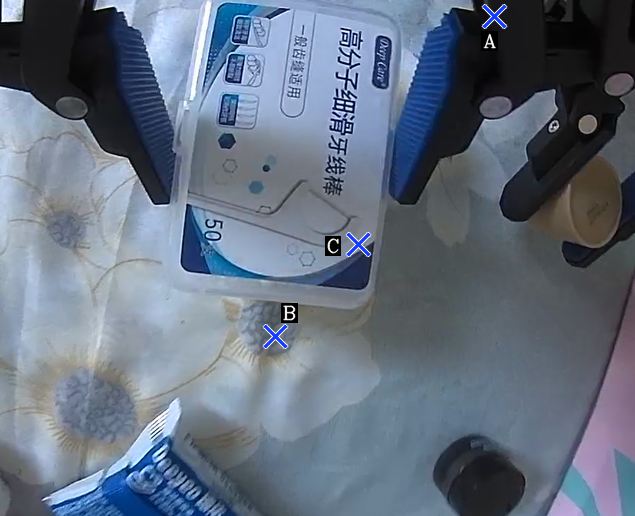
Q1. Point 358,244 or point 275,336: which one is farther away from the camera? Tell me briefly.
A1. Point 275,336, I'd say.

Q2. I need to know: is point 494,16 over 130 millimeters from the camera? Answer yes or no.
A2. no

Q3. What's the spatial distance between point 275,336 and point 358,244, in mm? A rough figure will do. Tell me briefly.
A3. Roughly 54 millimeters.

